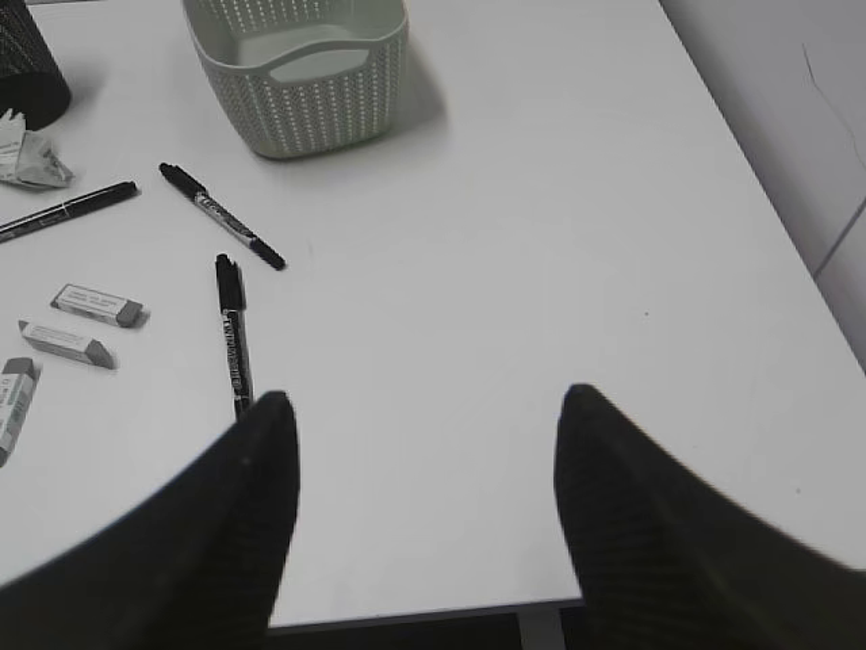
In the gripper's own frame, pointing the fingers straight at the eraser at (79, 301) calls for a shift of 21.5 cm to the left and 10.3 cm down.
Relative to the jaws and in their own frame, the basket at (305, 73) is 8.1 cm to the left, 2.2 cm up and 40.8 cm forward.
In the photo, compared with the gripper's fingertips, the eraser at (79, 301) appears higher.
